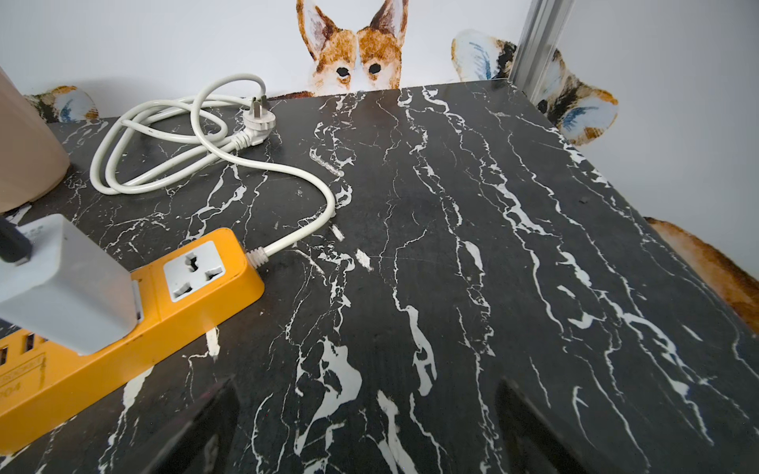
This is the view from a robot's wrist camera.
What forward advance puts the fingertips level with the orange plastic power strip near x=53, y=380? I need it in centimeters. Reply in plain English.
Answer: The orange plastic power strip near x=53, y=380 is 2.9 cm ahead.
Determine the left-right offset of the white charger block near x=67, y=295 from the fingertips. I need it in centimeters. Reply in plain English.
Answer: About 13.8 cm to the left, I think.
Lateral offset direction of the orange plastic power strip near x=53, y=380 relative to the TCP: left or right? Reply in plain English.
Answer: Hmm, left.
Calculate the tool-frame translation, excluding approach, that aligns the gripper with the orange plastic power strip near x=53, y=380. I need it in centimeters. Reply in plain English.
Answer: In the gripper frame, pointing the fingers straight at the orange plastic power strip near x=53, y=380 calls for a shift of 16.5 cm to the left and 3.5 cm down.
